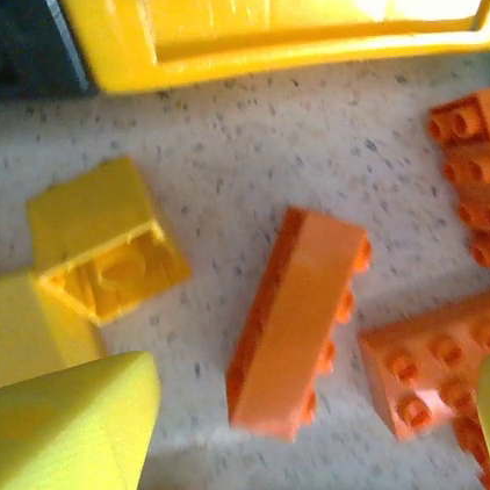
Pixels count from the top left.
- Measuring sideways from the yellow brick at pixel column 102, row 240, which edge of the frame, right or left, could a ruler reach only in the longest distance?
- Right
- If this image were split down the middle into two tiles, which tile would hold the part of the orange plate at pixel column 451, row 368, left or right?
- Right
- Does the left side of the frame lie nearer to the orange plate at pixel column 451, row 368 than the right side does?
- No
